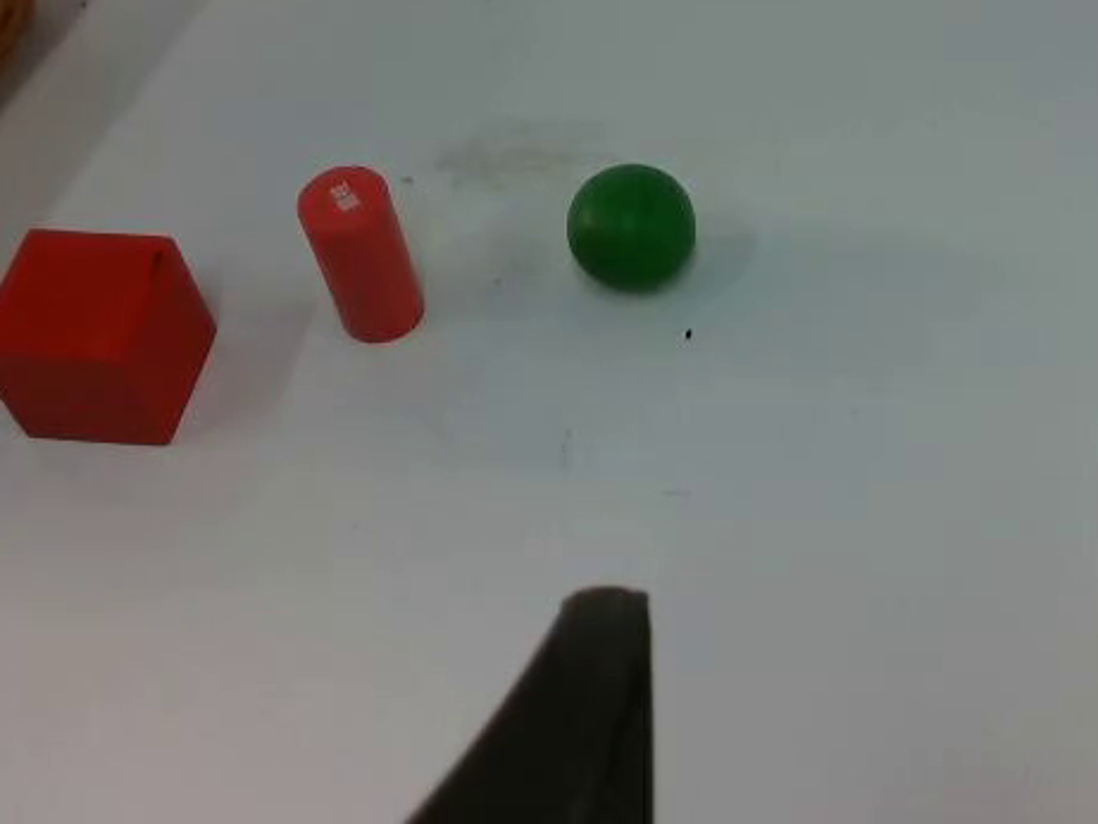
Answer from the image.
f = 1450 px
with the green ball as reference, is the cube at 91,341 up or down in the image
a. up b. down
b.
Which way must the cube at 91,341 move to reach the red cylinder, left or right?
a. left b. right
b.
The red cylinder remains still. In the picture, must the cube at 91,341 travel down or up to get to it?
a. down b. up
b.
